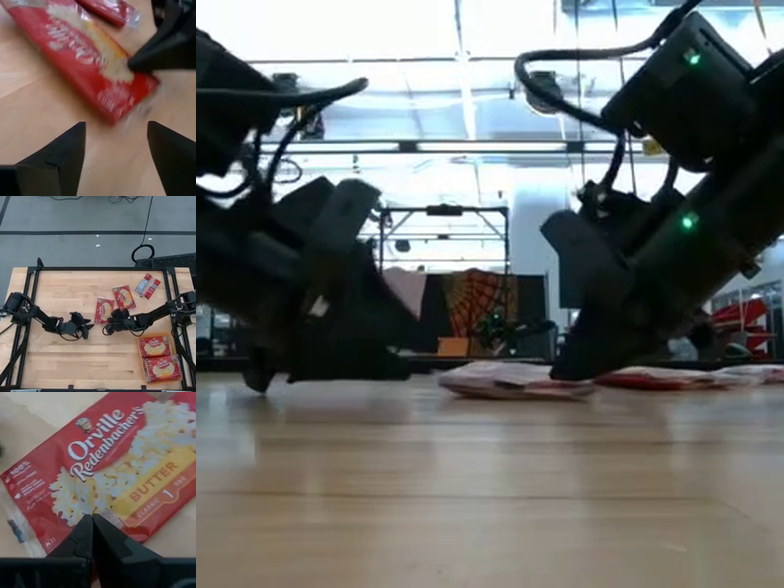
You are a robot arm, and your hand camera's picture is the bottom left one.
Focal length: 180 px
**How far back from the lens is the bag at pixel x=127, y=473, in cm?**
approximately 12cm

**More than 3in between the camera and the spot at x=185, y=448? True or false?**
true

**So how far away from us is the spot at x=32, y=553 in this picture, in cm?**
approximately 11cm

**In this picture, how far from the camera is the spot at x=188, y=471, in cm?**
approximately 12cm

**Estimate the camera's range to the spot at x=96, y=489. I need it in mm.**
approximately 122mm

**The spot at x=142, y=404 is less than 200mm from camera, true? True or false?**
true

